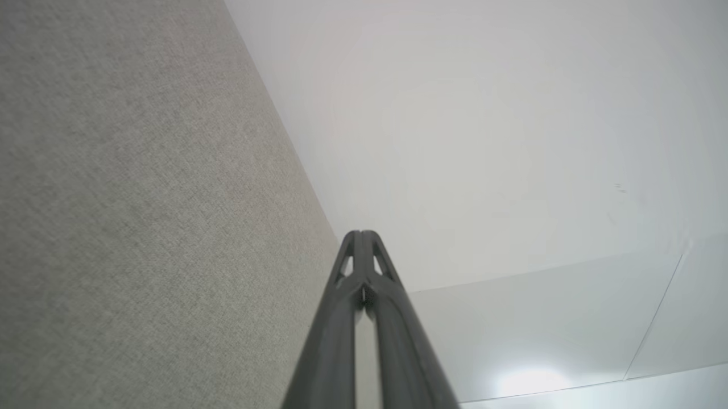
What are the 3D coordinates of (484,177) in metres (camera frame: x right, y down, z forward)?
(0.255, -0.036, 0.581)

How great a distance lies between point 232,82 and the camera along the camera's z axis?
29.1 centimetres

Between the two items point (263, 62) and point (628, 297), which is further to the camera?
point (628, 297)

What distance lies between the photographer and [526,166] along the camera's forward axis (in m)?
0.548

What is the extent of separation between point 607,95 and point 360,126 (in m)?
0.418

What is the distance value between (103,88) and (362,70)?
400 millimetres

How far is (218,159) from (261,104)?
0.134m

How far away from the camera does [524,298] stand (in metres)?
0.748

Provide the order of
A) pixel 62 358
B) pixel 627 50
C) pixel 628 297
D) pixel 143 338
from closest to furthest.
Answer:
pixel 62 358, pixel 143 338, pixel 627 50, pixel 628 297

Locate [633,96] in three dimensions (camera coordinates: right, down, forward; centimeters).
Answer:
(44.4, -16.2, 43.8)

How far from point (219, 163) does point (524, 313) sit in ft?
2.836

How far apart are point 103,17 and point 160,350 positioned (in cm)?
20.6

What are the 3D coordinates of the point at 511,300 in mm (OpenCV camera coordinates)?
(407, 291, 757)

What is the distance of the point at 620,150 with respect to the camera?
1.625 ft

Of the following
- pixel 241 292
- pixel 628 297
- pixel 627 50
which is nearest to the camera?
pixel 241 292

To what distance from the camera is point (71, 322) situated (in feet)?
0.397

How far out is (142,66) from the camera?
7.28 inches

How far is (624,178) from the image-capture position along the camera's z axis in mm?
528

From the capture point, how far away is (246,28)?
48.0 cm

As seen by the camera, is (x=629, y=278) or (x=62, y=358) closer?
(x=62, y=358)

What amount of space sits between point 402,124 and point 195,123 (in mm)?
385

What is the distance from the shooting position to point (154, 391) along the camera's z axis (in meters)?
0.149

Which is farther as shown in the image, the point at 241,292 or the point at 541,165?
the point at 541,165
